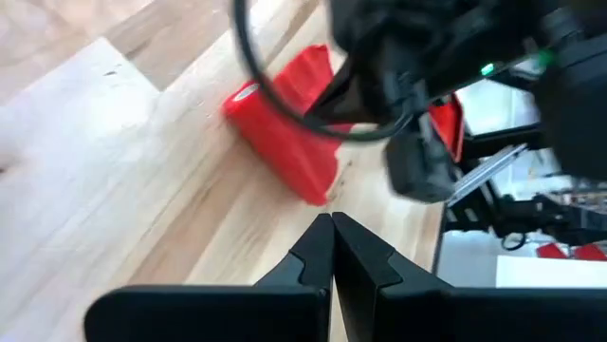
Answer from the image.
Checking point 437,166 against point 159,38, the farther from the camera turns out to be point 159,38.
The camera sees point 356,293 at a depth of 73 mm.
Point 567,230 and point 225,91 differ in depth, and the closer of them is point 225,91.
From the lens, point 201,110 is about 220 mm away.
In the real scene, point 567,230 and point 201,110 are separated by 713 mm, point to point.
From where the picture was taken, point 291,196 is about 270 mm away.
